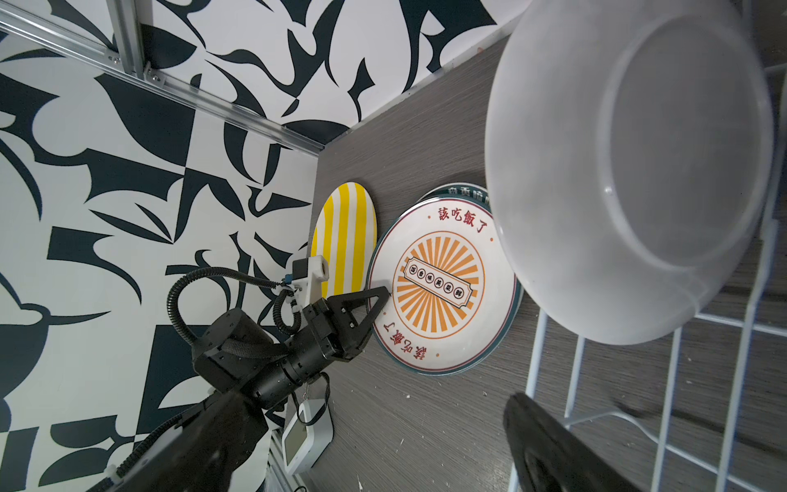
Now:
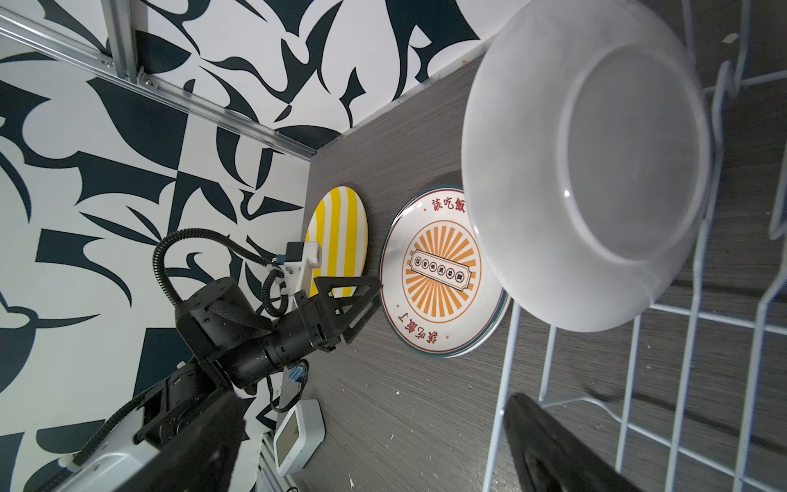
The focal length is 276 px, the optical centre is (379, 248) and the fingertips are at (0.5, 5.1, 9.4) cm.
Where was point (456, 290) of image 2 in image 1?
[453, 307]
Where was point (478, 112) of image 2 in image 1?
[505, 96]
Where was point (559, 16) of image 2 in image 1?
out of view
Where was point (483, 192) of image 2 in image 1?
[508, 189]
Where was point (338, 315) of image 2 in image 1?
[353, 327]
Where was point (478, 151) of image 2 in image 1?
[504, 142]
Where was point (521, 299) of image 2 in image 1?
[548, 306]
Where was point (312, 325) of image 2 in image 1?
[323, 337]
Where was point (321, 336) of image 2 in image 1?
[334, 347]
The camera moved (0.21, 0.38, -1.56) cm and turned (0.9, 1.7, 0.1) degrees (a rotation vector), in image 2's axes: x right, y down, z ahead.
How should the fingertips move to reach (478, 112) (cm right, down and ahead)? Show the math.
Match in image 1: (505, 96)
Lens distortion: small
With the camera's turn undone = (505, 96) rotated by (-0.9, -1.7, -0.1) degrees = (494, 103)
Shift in x = 494 − 478 = 16 px
Pixels from centre = 494 − 379 = 115 px
Depth = (focal length × move right − pixels from centre × move ahead) ÷ shift = (276 × 0.21 − 115 × (-1.56)) ÷ 16 = (57.96 − (-179.4)) ÷ 16 = 237.36 ÷ 16 = 14.8 cm
Right of the camera ≈ 5.4 cm
Down from the camera ≈ -6.9 cm
Offset = (right, down, depth) − fingertips = (5.4, -6.9, 14.8) − (0.5, 5.1, 9.4) = (4.9, -12.0, 5.4) cm
If I closed now, would that point be between the fingertips? no
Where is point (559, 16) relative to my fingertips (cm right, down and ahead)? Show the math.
Match in image 1: out of view, so can't triangulate
Depth ≈ 13.5 cm
Right of the camera ≈ 8.9 cm
Down from the camera ≈ -10.6 cm
Offset = (right, down, depth) − fingertips = (8.9, -10.6, 13.5) − (0.5, 5.1, 9.4) = (8.4, -15.7, 4.1) cm
If I closed now, would that point be between the fingertips? no
